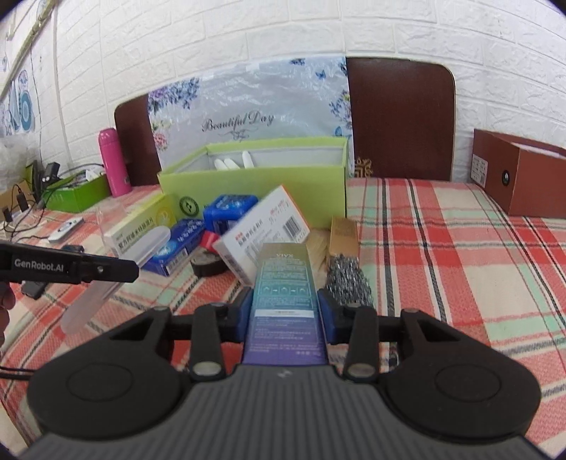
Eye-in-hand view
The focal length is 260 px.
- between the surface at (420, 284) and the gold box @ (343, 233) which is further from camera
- the gold box @ (343, 233)
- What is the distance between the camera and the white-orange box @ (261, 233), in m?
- about 0.261m
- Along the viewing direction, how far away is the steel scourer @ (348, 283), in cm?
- about 20.9cm
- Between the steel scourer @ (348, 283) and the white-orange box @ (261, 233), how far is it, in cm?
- about 10.0cm
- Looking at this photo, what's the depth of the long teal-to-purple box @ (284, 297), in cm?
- about 11.8cm
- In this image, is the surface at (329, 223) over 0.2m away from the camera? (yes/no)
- yes
